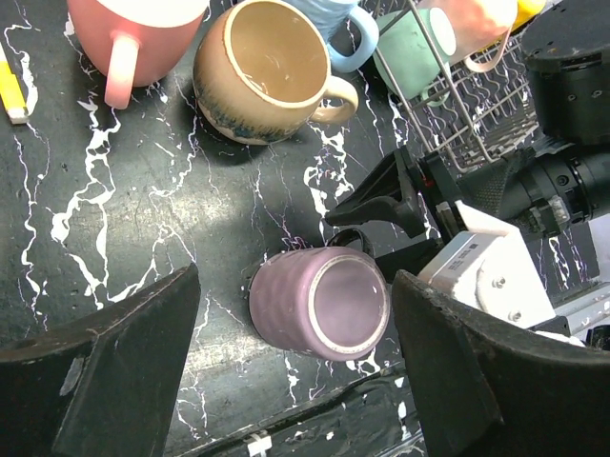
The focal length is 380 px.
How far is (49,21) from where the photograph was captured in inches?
10.89

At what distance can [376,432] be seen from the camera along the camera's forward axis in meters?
0.37

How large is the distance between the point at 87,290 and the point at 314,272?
16.3 cm

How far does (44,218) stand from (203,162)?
0.12 meters

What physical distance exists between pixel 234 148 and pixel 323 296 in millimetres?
159

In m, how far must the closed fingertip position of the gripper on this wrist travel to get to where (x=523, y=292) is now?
0.10

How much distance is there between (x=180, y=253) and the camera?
0.30m

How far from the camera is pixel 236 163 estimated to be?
334mm

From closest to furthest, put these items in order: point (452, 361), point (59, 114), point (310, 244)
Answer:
point (452, 361)
point (59, 114)
point (310, 244)

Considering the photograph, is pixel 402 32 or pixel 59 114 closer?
pixel 59 114

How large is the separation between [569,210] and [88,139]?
0.33 meters

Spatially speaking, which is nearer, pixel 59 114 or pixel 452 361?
pixel 452 361

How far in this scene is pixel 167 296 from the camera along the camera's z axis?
11.5 cm

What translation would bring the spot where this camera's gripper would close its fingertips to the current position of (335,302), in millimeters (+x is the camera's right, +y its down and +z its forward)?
(29, 32, 116)

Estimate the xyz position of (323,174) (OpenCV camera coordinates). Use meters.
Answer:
(0.025, -0.057, 0.377)

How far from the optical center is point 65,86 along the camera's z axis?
0.905 feet

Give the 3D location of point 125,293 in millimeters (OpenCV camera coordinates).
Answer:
(-129, 47, 277)

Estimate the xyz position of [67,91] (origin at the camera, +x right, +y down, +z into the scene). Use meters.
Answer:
(-0.173, -0.104, 0.276)

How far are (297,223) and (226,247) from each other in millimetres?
74

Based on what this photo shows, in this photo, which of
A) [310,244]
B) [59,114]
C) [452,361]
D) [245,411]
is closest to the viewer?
[452,361]

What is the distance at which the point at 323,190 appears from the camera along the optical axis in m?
0.37

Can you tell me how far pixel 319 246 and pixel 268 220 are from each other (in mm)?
58

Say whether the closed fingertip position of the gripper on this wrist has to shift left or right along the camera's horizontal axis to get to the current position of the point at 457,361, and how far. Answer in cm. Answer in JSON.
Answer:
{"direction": "right", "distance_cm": 3.9}

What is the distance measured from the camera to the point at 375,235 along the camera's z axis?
0.40 metres

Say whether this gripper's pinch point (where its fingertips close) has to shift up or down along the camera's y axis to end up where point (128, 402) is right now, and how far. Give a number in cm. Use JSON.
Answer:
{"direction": "down", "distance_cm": 2.3}

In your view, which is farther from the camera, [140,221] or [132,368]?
[140,221]

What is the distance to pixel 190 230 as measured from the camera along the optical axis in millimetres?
306
